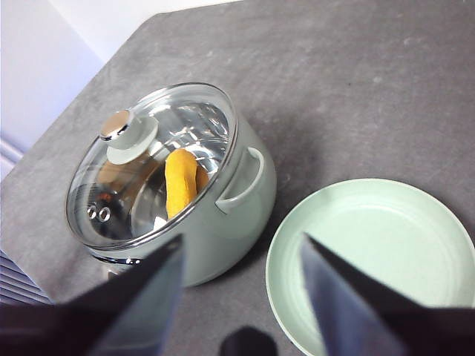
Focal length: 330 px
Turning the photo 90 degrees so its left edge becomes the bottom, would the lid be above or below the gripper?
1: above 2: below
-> 2
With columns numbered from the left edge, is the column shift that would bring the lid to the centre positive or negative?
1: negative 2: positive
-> 2
